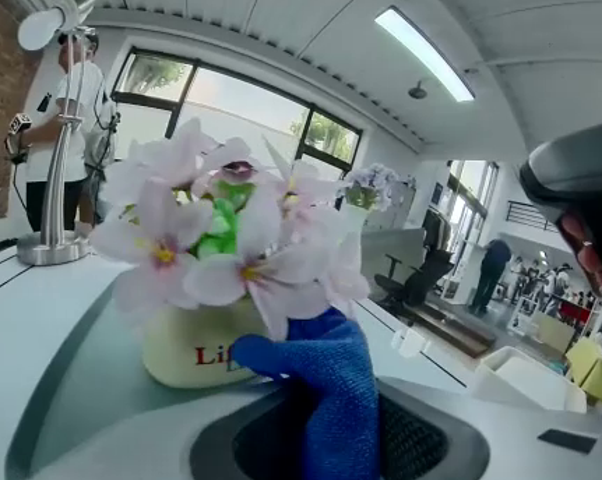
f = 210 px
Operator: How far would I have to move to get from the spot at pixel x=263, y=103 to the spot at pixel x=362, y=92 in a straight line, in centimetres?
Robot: It comes to 140.6 centimetres.
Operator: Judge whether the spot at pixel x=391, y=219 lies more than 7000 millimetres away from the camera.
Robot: nope
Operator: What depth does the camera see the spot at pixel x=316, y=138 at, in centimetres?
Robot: Close to 318.7 centimetres.
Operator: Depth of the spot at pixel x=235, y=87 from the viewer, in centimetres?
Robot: It's about 263.0 centimetres away.
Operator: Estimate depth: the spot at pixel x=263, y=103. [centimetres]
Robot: The depth is 282.2 centimetres.
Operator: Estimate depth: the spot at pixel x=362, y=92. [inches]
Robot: It's roughly 108.2 inches from the lens.
